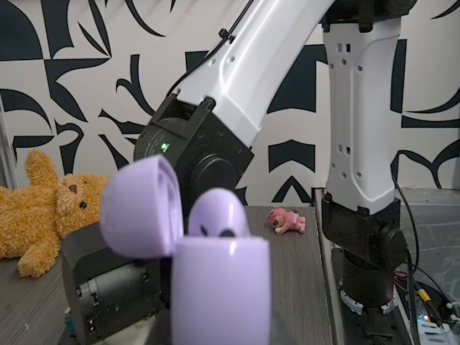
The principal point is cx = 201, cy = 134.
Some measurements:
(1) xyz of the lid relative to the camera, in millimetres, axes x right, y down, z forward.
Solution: (-15, 15, 75)
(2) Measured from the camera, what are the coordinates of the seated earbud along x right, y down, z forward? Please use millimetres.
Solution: (0, 17, 73)
